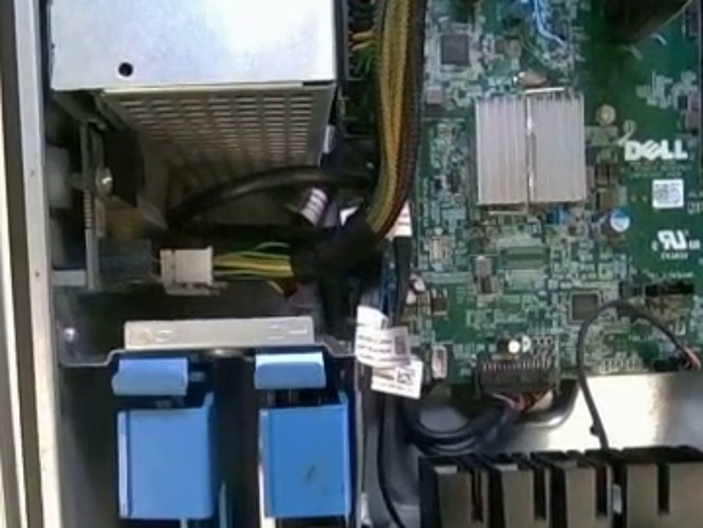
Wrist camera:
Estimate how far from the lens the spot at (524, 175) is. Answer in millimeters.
approx. 320 millimeters

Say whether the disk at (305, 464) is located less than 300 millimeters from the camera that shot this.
yes

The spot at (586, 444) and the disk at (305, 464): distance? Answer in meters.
approx. 0.198 meters

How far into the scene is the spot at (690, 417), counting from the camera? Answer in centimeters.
approx. 34.4 centimeters

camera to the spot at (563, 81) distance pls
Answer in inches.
approx. 13.1 inches

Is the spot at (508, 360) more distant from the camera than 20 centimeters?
yes

